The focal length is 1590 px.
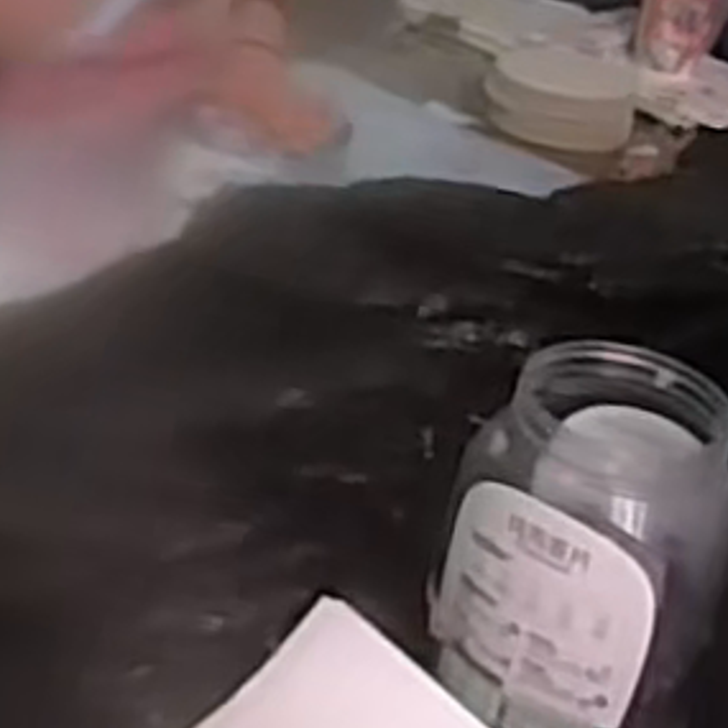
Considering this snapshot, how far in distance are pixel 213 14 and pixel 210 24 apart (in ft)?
0.048

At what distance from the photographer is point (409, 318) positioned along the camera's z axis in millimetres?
856

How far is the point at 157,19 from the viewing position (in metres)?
1.490

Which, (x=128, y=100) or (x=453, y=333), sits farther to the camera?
(x=128, y=100)

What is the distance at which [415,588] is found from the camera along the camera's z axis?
0.845m

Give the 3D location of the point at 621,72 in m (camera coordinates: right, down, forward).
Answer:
(0.268, -0.304, 1.663)

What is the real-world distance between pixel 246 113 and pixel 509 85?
0.373 m

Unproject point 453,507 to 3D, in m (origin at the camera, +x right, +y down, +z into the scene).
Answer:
(0.046, 0.074, 0.844)

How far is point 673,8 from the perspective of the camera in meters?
1.741

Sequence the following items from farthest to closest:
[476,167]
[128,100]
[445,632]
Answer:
[476,167] > [128,100] > [445,632]

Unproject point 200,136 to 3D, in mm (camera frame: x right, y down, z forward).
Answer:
(-142, -198, 1370)

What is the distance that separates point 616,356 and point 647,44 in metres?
1.001

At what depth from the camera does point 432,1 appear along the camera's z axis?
190.0 centimetres

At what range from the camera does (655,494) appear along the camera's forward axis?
2.666 ft

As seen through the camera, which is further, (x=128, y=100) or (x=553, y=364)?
(x=128, y=100)

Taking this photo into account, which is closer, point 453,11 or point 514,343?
point 514,343

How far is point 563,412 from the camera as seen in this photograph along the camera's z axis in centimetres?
83.7

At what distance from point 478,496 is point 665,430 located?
10.1cm

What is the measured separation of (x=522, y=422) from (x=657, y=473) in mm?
74

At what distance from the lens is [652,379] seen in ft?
2.726

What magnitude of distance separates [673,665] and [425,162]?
934mm

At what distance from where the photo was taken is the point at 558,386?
0.841 m

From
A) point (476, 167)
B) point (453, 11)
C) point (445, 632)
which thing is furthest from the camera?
point (453, 11)
